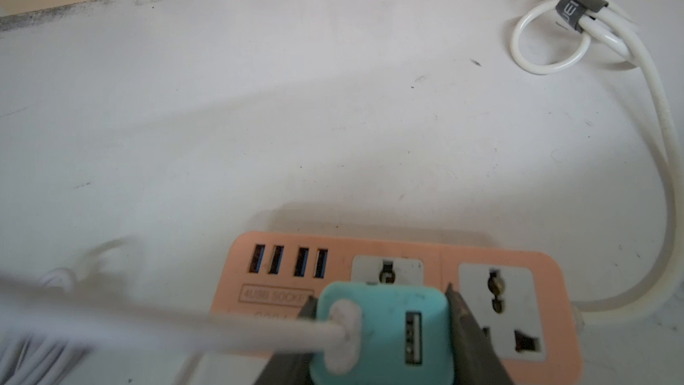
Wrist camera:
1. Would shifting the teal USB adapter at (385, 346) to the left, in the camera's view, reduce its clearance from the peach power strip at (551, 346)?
no
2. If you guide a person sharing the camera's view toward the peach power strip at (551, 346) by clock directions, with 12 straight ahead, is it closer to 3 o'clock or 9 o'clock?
3 o'clock
